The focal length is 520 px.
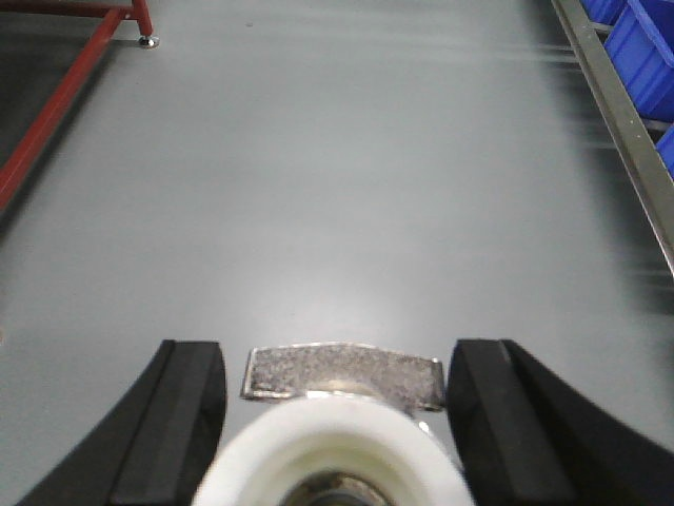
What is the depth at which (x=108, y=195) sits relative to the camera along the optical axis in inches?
60.96

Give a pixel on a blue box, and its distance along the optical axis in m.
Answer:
[647,47], 1.459 m

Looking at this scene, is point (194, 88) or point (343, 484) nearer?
point (343, 484)

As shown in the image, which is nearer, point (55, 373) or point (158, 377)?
point (158, 377)

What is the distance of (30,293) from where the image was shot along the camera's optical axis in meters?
1.288

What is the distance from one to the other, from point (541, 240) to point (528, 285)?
17.6 centimetres

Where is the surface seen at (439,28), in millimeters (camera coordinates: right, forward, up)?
(430, 2186, 863)

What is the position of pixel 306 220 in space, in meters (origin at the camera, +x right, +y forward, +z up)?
(-0.087, 1.524, 0.044)

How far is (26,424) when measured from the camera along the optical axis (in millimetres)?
1107

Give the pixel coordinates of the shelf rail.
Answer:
[617, 136]

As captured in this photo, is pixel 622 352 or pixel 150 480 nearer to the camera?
pixel 150 480

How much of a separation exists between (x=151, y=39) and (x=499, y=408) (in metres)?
2.199

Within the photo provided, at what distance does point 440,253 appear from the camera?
4.845 ft

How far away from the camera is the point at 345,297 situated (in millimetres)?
1351

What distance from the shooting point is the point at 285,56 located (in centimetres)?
205.4

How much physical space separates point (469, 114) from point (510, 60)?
1.288ft

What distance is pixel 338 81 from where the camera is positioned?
197.5 cm

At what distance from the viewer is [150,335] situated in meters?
1.239

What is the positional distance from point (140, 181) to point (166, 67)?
0.616 meters
